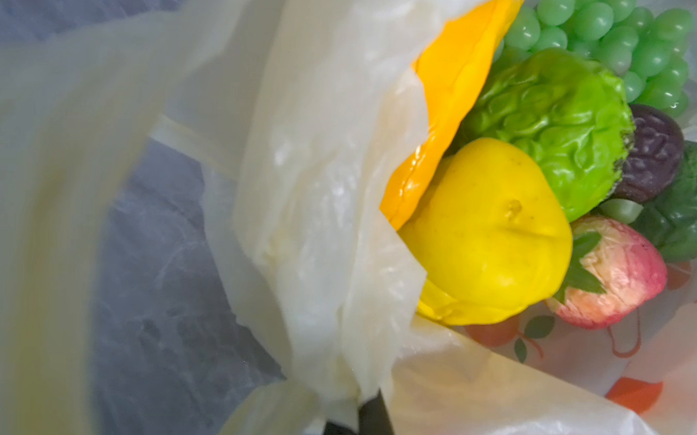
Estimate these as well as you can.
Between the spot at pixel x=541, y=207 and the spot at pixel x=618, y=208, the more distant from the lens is the spot at pixel x=618, y=208.
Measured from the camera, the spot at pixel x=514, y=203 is 110mm away.
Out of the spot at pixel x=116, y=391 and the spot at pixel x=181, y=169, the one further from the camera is the spot at pixel x=181, y=169.
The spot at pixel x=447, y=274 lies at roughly 109mm from the camera.
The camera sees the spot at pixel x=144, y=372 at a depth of 124mm.
